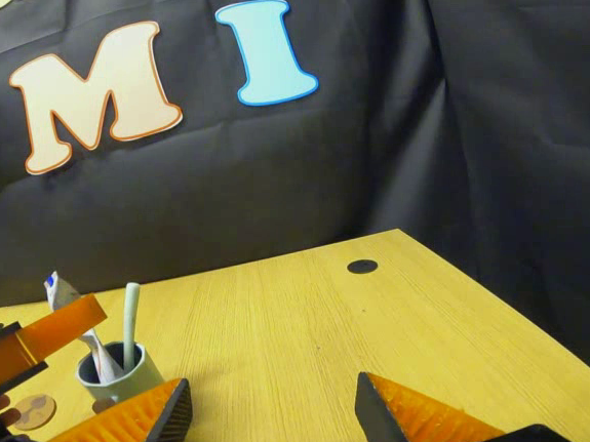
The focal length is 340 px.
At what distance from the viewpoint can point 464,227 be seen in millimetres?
775

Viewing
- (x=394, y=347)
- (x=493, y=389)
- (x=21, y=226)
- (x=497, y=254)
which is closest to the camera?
(x=493, y=389)

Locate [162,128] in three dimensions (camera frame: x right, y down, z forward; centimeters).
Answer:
(-26.2, -21.6, 60.7)

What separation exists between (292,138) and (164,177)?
0.278 meters

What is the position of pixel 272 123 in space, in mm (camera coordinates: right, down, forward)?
(-43, -226, 648)

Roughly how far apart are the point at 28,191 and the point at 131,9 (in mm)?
522

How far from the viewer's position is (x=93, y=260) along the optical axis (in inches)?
25.35

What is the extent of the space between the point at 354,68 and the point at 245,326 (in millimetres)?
618

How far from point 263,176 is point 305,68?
0.924 feet

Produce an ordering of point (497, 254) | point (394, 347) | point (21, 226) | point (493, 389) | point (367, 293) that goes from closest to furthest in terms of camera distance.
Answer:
point (493, 389)
point (394, 347)
point (367, 293)
point (21, 226)
point (497, 254)

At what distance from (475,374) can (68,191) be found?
2.592 feet

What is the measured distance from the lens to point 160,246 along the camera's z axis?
2.196 ft

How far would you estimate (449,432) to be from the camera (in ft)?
0.274

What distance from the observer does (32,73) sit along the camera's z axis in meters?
0.493

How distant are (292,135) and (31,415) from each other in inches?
28.29

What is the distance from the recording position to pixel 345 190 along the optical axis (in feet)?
2.360

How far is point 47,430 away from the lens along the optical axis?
23.3 centimetres

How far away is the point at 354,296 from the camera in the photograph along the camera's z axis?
1.554ft

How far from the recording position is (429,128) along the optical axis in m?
0.702

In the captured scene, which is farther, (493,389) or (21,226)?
(21,226)

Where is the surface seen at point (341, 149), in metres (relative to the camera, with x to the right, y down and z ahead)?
(0.100, -0.175, 0.689)

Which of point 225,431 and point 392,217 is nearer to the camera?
point 225,431

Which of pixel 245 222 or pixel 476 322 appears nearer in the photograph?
pixel 476 322
